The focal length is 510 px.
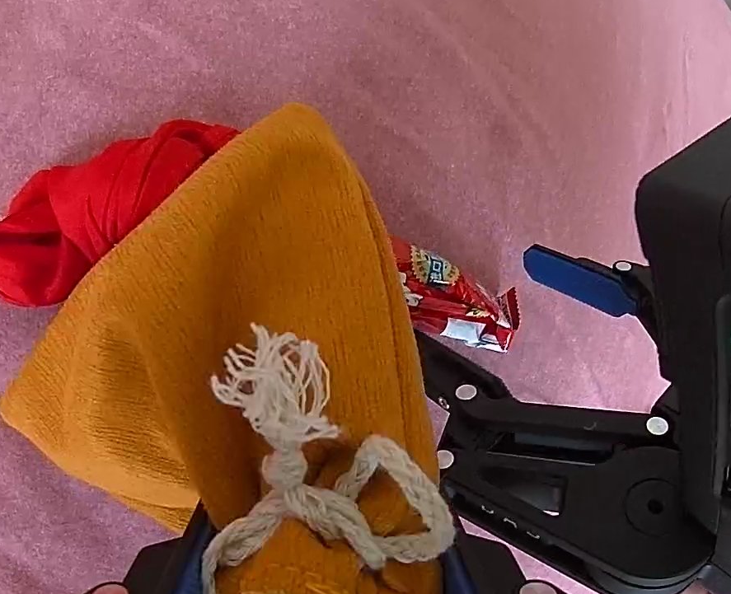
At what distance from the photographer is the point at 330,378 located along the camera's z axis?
105 millimetres

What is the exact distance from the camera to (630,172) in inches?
14.08

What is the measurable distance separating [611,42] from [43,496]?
0.514 metres

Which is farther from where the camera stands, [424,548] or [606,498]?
[606,498]

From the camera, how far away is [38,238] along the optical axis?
16.6 cm

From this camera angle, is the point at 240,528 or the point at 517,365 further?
the point at 517,365

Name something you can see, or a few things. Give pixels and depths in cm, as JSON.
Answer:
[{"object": "wrapper", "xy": [454, 306], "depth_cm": 22.1}, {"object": "orange drawstring bag", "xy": [241, 326], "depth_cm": 10.7}, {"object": "crumpled red cloth", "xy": [91, 212], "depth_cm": 16.7}]

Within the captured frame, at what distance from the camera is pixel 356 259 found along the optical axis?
11.5 cm

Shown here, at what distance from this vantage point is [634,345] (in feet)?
1.215

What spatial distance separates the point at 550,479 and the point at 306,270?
0.336ft

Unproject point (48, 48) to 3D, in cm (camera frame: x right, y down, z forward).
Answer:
(-15.2, -13.2, 19.5)

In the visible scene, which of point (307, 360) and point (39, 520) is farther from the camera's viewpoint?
point (39, 520)

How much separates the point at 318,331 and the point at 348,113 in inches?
7.24

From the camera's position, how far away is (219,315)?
104 millimetres

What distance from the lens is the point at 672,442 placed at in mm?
144

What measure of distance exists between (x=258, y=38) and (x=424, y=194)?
0.123 metres

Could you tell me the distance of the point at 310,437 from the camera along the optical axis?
0.098 metres

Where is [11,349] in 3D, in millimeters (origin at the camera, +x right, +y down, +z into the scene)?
(-148, 17, 174)
